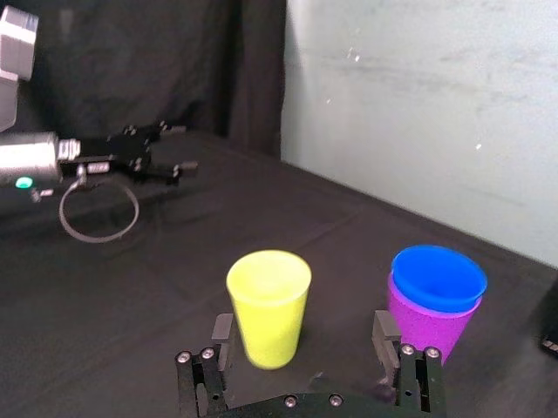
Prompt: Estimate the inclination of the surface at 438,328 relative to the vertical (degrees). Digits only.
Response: 7

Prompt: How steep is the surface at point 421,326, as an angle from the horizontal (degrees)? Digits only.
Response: 83

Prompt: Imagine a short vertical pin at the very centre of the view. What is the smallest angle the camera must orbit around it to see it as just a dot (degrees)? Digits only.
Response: 61

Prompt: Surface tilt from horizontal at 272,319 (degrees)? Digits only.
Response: 82

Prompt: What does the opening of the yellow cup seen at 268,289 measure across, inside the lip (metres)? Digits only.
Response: 0.058

